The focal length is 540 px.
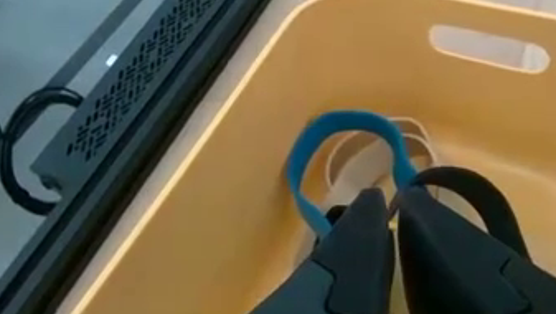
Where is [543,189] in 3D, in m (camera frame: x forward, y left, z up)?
(0.221, -0.115, -0.014)

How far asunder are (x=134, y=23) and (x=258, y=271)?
1.645 metres

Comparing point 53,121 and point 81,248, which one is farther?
point 53,121

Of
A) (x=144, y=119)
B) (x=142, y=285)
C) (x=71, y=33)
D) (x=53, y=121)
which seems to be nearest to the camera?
(x=142, y=285)

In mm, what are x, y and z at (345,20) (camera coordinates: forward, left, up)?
(217, -28, 56)

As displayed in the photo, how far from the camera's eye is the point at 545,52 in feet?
0.606

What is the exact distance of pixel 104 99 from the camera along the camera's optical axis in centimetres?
72.4

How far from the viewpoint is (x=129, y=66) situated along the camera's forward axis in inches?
29.24

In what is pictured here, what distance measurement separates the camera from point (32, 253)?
24.9 centimetres

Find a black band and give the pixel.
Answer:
(472,200)

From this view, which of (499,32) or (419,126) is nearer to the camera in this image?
(499,32)

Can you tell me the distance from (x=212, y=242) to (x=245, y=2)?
17.0 centimetres

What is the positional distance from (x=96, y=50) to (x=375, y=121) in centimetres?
162.8

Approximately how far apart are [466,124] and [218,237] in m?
0.118

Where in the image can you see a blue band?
(347,146)

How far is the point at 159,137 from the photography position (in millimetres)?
279

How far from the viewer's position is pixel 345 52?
225 mm

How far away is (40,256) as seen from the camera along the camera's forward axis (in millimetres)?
252

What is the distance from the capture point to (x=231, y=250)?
0.207 meters
